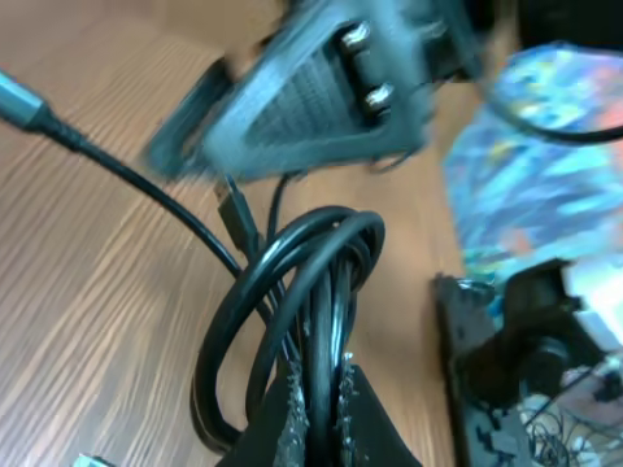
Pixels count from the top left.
Of the spot at (42, 260) and the spot at (303, 23), the more remote from the camera is the spot at (42, 260).
The distance from the camera to the spot at (55, 428) comes out to 11.7 in.
The spot at (235, 134) is at a depth of 5.3 in.
In this image, the spot at (3, 27) is behind the spot at (608, 49) by roughly 15.2 in.
In this image, the depth of the spot at (126, 240) is roughly 16.6 in.
